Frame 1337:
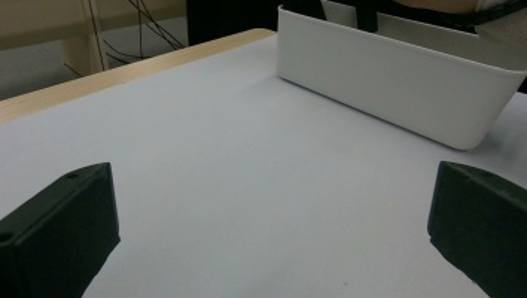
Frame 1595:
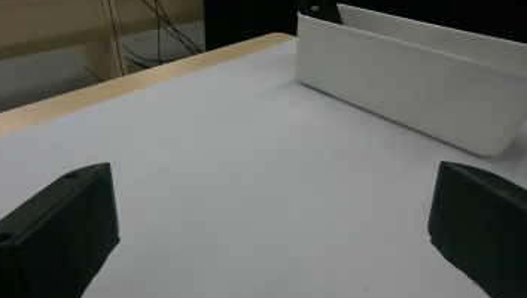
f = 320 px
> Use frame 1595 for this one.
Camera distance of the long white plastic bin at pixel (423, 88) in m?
0.348
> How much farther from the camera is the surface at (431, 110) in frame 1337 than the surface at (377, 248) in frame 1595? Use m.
0.102
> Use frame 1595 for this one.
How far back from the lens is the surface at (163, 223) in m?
0.244
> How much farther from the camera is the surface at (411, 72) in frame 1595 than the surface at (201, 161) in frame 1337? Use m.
0.047
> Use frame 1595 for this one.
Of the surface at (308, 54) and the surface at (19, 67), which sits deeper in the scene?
surface at (19, 67)
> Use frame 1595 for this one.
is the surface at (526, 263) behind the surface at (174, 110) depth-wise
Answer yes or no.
No
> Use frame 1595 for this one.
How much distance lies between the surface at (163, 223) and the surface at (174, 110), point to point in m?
0.174
